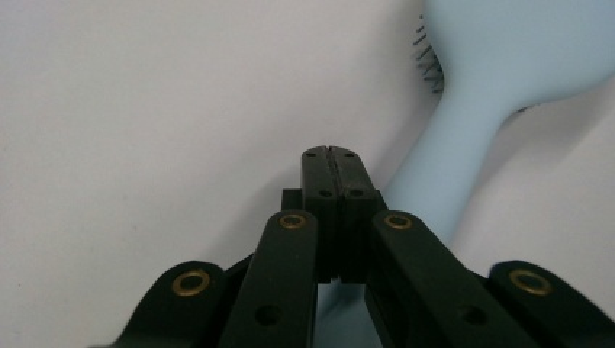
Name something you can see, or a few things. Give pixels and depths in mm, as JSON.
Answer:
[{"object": "light blue hairbrush", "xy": [463, 123], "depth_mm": 101}]

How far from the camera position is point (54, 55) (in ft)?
0.49

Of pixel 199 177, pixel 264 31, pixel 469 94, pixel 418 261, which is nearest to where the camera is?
pixel 418 261

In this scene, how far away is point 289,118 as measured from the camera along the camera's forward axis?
5.37 inches

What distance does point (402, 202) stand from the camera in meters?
0.10

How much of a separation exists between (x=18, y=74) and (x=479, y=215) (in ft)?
0.70

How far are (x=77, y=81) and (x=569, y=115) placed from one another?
8.66 inches

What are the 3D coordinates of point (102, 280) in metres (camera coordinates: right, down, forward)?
(-0.077, 0.040, 0.118)

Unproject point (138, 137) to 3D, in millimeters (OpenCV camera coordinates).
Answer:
(-73, -16, 136)

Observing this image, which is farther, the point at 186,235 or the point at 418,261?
the point at 186,235

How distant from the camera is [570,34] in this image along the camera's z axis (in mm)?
102

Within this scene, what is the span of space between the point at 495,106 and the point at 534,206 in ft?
0.16

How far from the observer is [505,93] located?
10.1cm

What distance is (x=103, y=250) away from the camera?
12.1 cm

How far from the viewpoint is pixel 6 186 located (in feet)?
0.43

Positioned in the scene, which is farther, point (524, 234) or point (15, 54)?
point (15, 54)

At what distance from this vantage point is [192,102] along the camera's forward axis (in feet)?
0.46

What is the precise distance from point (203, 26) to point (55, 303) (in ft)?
0.44
